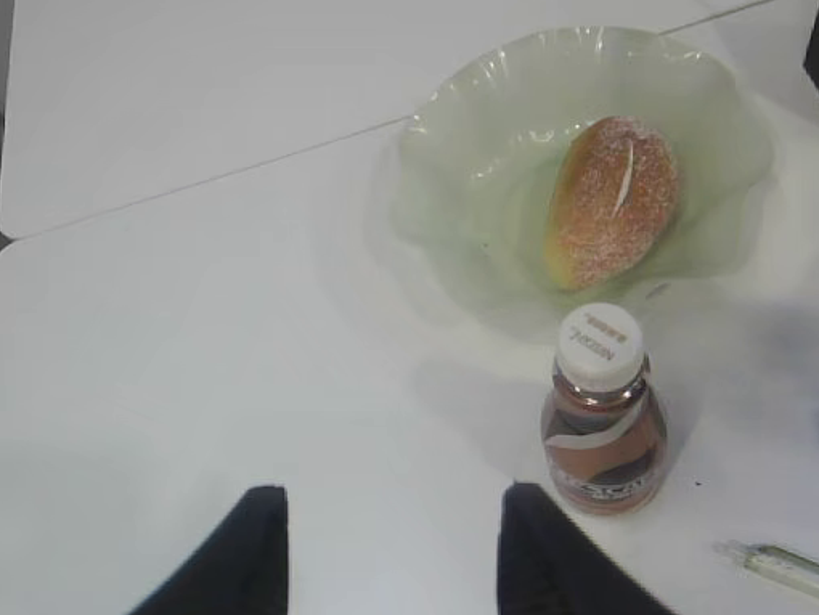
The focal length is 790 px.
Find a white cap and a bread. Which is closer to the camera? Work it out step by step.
White cap: pixel (598, 355), depth ≈ 29.1 cm
Bread: pixel (617, 190), depth ≈ 44.0 cm
Compare the depths: 29.1 < 44.0
Answer: white cap
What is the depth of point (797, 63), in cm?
52.4
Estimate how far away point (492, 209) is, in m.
0.530
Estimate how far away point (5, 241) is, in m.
0.680
